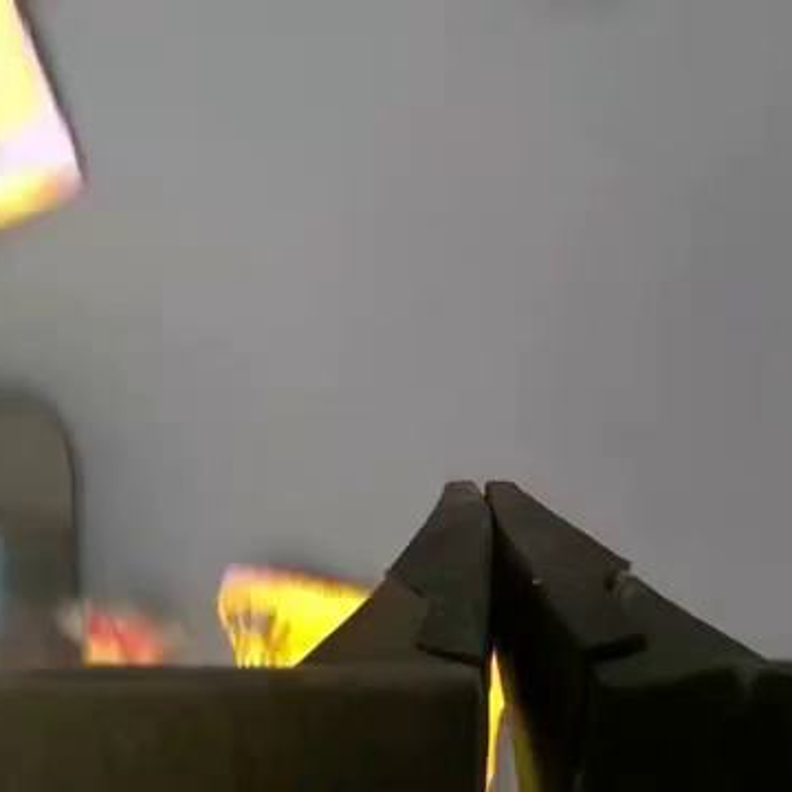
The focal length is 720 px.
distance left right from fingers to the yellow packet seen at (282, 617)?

Laterally, the yellow packet seen at (282, 617) lies away from the gripper tips by 4.5 cm left.

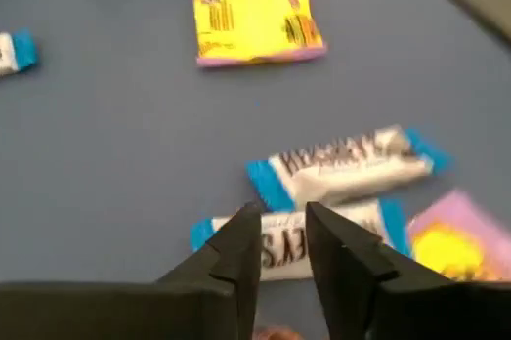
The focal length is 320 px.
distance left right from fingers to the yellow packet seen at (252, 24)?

Laterally, the yellow packet seen at (252, 24) lies away from the gripper tips by 1.2 cm left.

